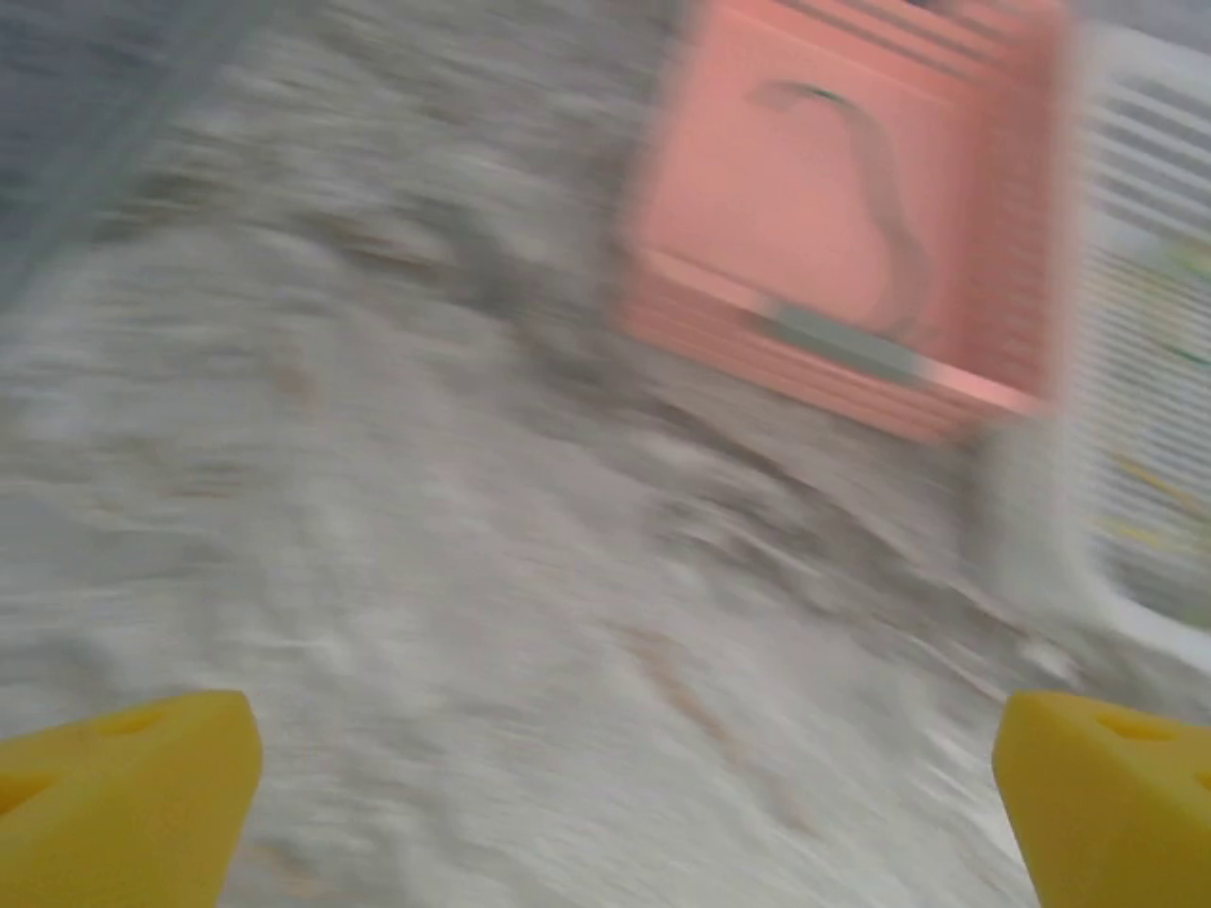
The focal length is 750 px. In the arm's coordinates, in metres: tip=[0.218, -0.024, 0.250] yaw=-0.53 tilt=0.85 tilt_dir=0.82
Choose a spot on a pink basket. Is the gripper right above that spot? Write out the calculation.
Pink basket: at (814, 341)
Going straight down, the gripper lands at: (490, 742)
Gap right in the picture ≈ 0.122 m
Gap up in the picture ≈ 0.160 m
Picture right, in the arm's axes = (cos(yaw), sin(yaw)) = (cos(-0.53), sin(-0.53)) = (0.863, -0.506)
Picture up, in the arm's axes = (-sin(yaw), cos(yaw)) = (0.506, 0.863)
Move = gap right × picture right + gap up × picture up = 0.122 × (0.863, -0.506) + 0.160 × (0.506, 0.863) = (0.186, 0.076) m
New position = tip + move = (0.218, -0.024) + (0.186, 0.076) = (0.404, 0.052) m
Length of the move = √(0.186² + 0.076²) = 0.201 m
Lined up (within 0.02 m)? 0.201 ≥ 0.02, so no
